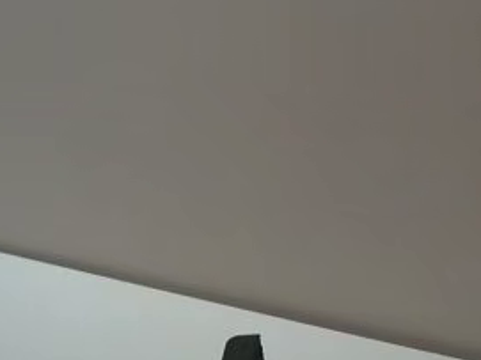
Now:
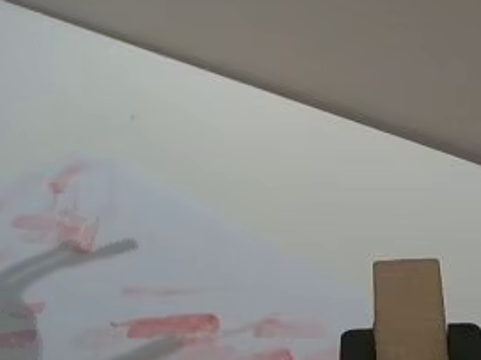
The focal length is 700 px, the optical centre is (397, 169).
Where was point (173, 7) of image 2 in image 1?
out of view
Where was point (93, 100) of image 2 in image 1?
out of view
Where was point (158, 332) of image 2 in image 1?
out of view
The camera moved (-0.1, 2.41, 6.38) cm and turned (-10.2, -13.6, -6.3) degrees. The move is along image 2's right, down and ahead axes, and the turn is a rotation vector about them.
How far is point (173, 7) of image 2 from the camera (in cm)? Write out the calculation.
In image 1: out of view, so can't triangulate
Depth by eye: about 58.2 cm
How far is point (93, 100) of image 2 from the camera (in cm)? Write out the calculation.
In image 1: out of view, so can't triangulate
Depth by eye: about 52.9 cm
